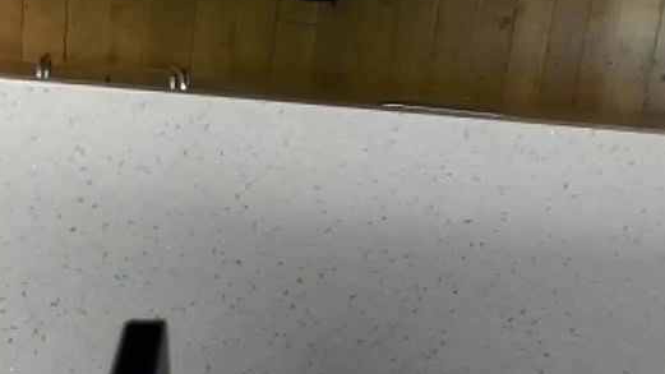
- the point at (434, 198) observed depth: 20.0 inches
- viewer distance to the point at (492, 190): 20.3 inches
- distance from camera to the point at (366, 351): 20.2 inches
